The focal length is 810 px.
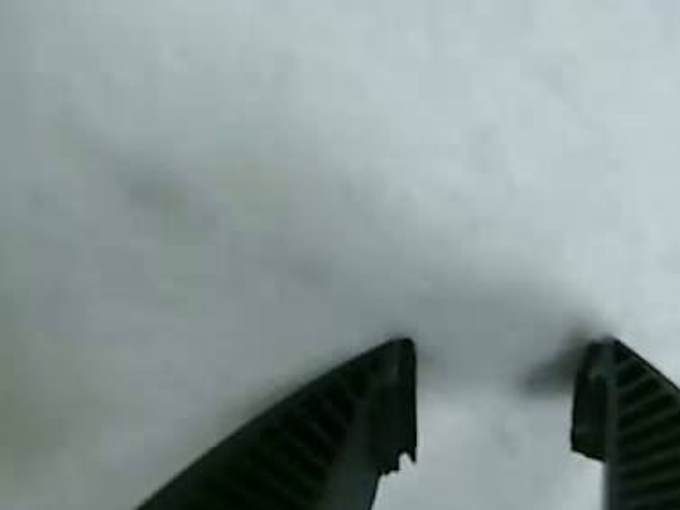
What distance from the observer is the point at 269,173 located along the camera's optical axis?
0.463 ft

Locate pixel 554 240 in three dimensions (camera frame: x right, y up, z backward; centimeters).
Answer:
(3.8, 0.3, -14.3)

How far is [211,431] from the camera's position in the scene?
0.532ft

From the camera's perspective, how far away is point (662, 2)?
0.127 m

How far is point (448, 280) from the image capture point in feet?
0.482

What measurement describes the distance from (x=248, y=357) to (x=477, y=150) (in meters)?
0.058

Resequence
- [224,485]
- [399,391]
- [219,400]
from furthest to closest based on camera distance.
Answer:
[219,400], [399,391], [224,485]

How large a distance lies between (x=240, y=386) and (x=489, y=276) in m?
0.052

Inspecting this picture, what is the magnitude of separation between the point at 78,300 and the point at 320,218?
0.046 metres

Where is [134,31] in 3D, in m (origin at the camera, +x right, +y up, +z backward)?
(-0.032, 0.036, -0.134)

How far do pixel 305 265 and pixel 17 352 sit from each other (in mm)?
56

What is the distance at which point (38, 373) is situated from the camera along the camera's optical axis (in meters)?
0.159

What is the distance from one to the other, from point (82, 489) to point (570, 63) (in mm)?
123

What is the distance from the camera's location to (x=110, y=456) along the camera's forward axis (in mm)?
165

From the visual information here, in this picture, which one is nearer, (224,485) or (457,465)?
(224,485)

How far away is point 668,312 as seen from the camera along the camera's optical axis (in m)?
0.148

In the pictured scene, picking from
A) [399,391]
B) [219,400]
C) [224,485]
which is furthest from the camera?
[219,400]

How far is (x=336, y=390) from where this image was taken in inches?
4.89

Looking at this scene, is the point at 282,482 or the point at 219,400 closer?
the point at 282,482

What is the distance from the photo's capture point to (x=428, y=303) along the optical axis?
0.149 m

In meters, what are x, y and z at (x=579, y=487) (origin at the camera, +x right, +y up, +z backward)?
(0.049, -0.048, -0.164)

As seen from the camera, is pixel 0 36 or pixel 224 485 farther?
pixel 0 36

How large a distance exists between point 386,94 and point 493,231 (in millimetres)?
31
